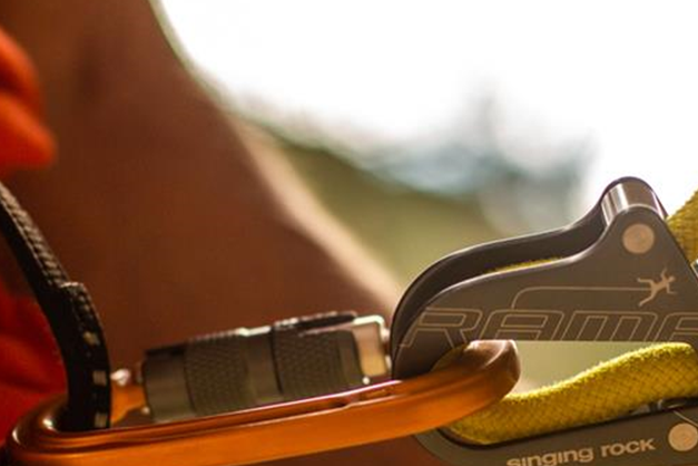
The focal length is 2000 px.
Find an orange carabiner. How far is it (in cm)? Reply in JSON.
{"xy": [259, 425], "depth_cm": 41.1}
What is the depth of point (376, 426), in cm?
41.1
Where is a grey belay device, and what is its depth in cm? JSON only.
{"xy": [641, 309], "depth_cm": 42.7}
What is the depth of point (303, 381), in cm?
43.9
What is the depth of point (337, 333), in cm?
43.9
